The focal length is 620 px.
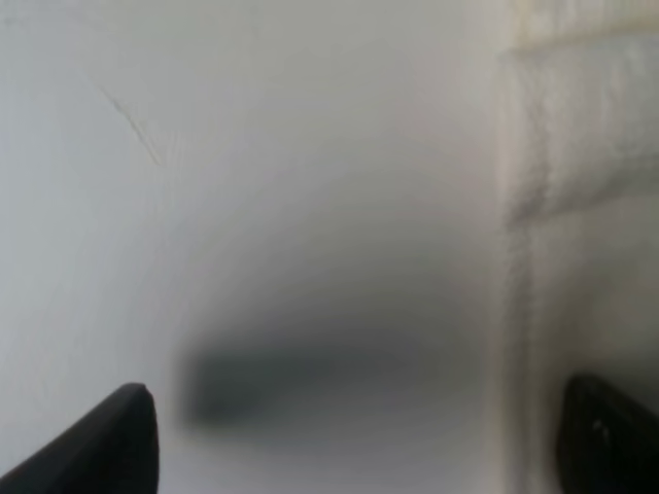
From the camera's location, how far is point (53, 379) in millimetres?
132

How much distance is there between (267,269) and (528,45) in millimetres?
63

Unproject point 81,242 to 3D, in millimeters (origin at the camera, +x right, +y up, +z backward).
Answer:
(-49, 0, -124)

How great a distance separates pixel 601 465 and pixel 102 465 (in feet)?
0.244

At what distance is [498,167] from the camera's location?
11.6cm

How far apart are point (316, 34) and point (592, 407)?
0.257ft

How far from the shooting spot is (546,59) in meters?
0.111

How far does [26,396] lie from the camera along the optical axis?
0.133 metres

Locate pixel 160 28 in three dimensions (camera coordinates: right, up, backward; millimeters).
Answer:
(-30, 39, -113)

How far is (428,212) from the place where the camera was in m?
0.120

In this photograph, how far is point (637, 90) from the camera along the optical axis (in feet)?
0.360

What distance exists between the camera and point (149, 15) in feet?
0.370

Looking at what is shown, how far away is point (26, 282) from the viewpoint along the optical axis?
0.127 m

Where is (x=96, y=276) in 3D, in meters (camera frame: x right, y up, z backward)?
(-0.046, -0.006, -0.126)

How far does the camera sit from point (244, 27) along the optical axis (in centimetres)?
11.3

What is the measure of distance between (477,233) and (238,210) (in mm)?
46

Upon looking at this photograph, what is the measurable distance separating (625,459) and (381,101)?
7.0cm

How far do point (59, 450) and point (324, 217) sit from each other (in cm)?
6.0
